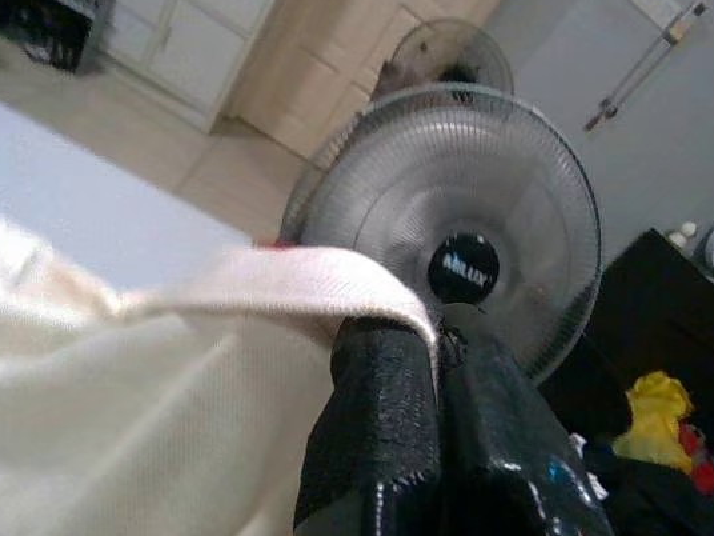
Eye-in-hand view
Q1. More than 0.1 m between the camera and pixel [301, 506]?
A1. no

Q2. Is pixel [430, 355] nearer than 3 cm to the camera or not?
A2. no

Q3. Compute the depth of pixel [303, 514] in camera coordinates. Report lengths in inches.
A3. 2.4 in

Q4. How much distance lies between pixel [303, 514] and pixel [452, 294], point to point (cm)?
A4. 70.1 cm

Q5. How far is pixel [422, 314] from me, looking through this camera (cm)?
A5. 8.2 cm

